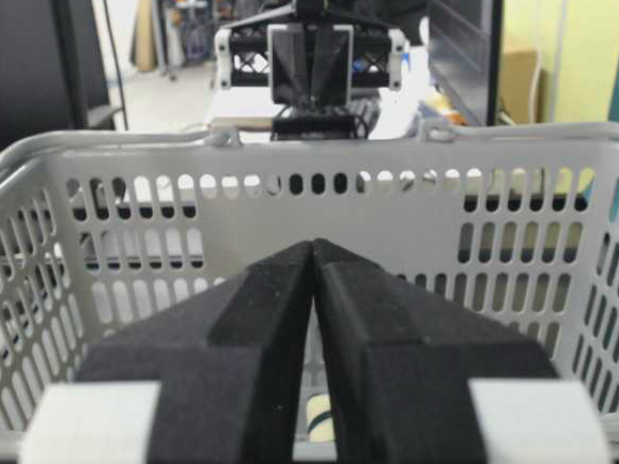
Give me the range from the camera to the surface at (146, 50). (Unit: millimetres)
roughly 4064 mm
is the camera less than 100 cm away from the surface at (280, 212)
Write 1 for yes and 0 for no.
1
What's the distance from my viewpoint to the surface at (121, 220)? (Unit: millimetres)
roughly 487 mm
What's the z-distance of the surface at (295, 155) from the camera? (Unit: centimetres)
roughly 45.2 cm
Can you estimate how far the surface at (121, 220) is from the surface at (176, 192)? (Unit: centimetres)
roughly 4.8 cm
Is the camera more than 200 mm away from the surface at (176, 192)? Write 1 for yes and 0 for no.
1
